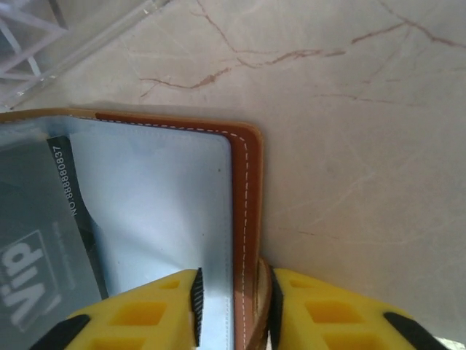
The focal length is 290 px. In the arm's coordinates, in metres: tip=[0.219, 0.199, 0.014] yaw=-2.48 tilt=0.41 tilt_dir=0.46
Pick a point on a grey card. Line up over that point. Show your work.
Grey card: at (36, 219)
Where the gripper would land: (238, 276)
Error right in the picture: about -0.070 m
Error up in the picture: about 0.016 m
Picture right, in the arm's axes = (cos(yaw), sin(yaw)) = (cos(-2.48), sin(-2.48)) = (-0.789, -0.614)
Picture up, in the arm's axes = (-sin(yaw), cos(yaw)) = (0.614, -0.789)
Move = error right * picture right + error up * picture up = -0.070 * (-0.789, -0.614) + 0.016 * (0.614, -0.789) = (0.065, 0.030) m
Goal = tip + move = (0.219, 0.199) + (0.065, 0.030) = (0.284, 0.229) m
Distance to move = sqrt(0.065^2 + 0.030^2) = 0.072 m
Lined up before the move (within 0.02 m)? 0.072 >= 0.02, so no
